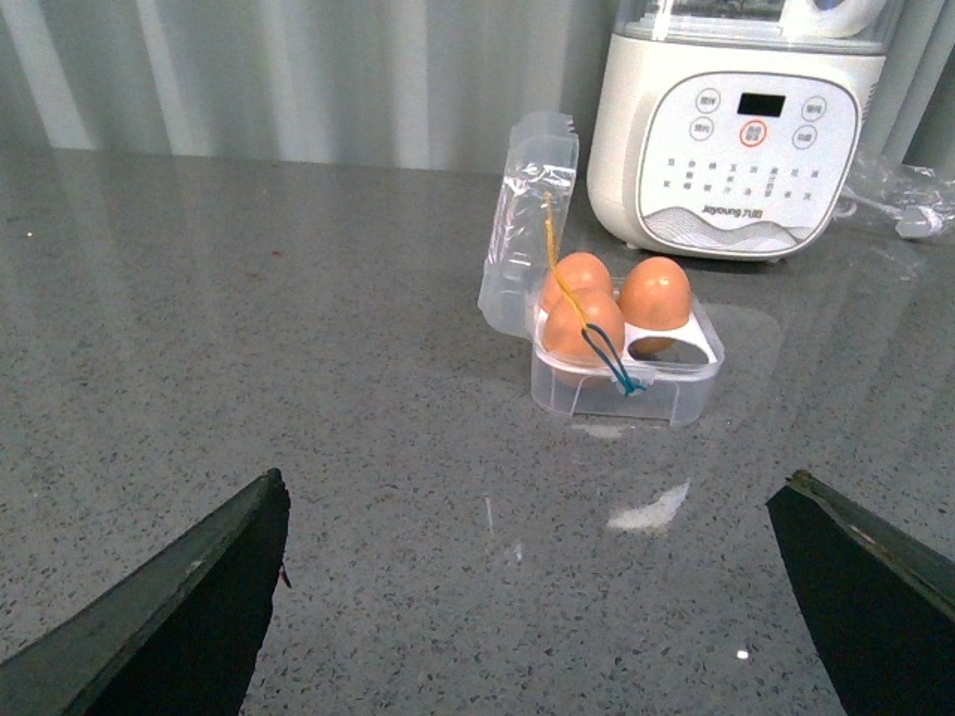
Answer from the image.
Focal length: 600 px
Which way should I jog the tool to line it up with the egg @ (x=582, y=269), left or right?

Confirmed: right.

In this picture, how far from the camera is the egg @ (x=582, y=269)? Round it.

33cm from the camera.

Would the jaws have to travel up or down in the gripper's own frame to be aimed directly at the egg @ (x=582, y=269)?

Move the gripper down.

